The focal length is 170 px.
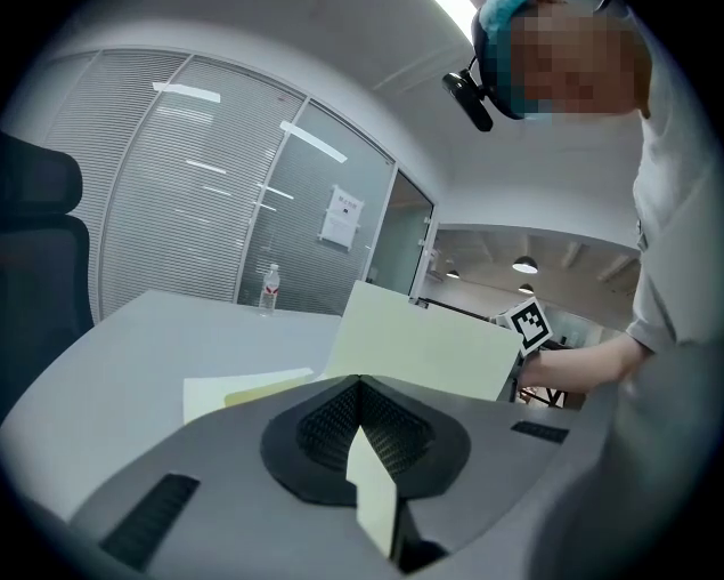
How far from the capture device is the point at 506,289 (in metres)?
3.84

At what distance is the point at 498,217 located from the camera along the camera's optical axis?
1697 millimetres

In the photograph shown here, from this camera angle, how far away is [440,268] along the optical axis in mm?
4706

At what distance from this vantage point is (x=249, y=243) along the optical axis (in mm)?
1035

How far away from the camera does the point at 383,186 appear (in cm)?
158.6

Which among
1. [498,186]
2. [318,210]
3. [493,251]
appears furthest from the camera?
[493,251]

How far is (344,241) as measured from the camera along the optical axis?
1.48 metres

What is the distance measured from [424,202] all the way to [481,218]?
773 millimetres

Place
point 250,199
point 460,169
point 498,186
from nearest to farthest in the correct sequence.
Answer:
1. point 250,199
2. point 498,186
3. point 460,169

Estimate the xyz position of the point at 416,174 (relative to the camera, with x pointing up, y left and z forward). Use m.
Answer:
(1.414, -0.667, 1.822)

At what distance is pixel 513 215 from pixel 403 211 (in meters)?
1.35

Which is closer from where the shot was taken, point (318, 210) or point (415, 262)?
point (318, 210)

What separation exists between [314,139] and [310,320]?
54.50 inches

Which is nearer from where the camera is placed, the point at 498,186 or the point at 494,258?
the point at 498,186

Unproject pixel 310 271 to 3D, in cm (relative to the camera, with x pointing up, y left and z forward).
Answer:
(15.5, 42.0, 136.9)

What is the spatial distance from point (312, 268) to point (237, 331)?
0.95 metres

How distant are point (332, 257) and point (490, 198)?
215.8 centimetres

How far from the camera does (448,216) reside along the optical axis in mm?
2194

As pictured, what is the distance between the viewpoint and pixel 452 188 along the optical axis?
220.3 centimetres

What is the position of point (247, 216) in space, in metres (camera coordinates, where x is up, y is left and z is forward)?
(0.499, 0.767, 0.986)

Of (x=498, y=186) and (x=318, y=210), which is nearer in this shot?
(x=318, y=210)

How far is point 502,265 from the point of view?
12.756 feet

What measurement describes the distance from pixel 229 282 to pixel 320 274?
0.70 metres
